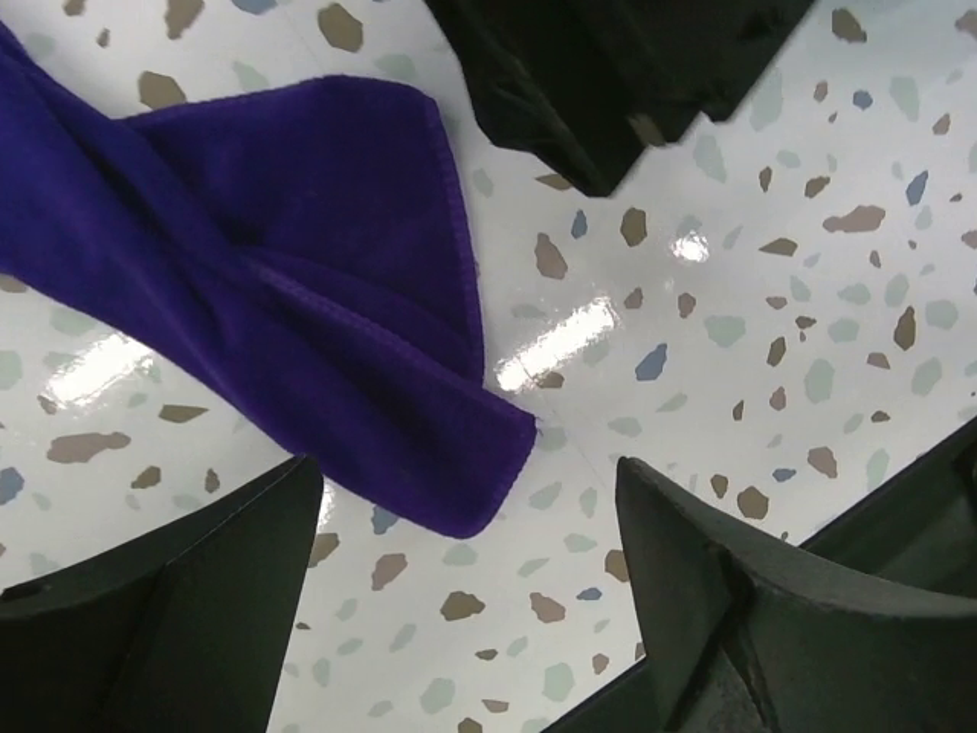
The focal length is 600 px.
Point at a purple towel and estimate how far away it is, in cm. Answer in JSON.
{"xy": [272, 237], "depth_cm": 22.7}
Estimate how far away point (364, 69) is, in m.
0.229
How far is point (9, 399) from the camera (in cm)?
22.9
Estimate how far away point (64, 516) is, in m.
0.240
